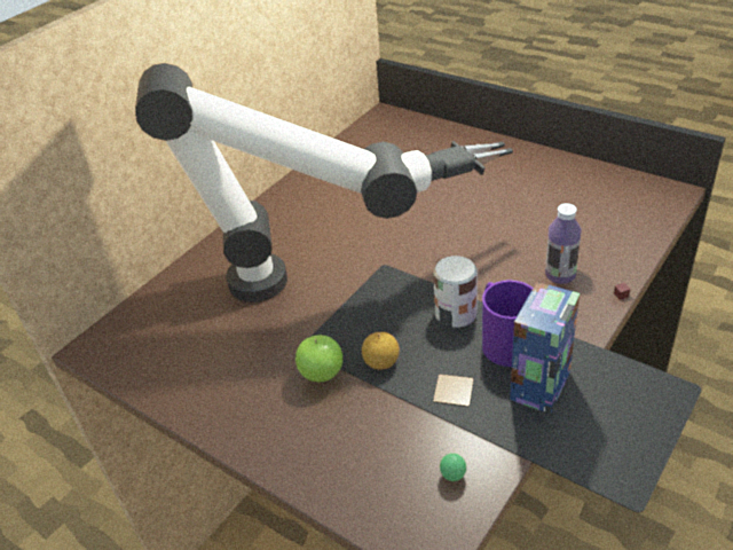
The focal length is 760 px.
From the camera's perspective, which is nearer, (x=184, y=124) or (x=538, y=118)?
(x=184, y=124)

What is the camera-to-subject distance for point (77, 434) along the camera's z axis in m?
2.321

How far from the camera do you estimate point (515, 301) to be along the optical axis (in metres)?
1.290

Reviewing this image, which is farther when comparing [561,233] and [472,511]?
[561,233]

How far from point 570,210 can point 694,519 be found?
1058 millimetres

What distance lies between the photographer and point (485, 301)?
1.256 meters

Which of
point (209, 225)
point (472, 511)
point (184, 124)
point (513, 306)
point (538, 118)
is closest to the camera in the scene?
point (472, 511)

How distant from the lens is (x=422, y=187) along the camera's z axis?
1.269 meters

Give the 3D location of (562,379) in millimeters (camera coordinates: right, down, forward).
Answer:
(311, 166, 1208)

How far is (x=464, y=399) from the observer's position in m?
1.225

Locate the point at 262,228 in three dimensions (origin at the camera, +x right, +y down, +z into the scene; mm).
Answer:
(-187, -84, 1374)

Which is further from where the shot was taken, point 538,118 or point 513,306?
point 538,118

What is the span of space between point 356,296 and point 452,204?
1.118ft

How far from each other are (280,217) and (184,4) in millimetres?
478

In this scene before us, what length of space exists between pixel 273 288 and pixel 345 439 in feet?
1.213

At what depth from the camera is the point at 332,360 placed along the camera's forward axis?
124.4 centimetres

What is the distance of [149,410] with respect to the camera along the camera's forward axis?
4.175ft

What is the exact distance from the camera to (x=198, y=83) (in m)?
1.465

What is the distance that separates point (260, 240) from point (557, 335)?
56.3 cm

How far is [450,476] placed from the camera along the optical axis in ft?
3.598

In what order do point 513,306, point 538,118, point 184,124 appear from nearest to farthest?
point 184,124, point 513,306, point 538,118

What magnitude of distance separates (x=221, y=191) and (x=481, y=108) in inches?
30.37

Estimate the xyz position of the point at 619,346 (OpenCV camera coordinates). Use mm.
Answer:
(664, 188, 2005)
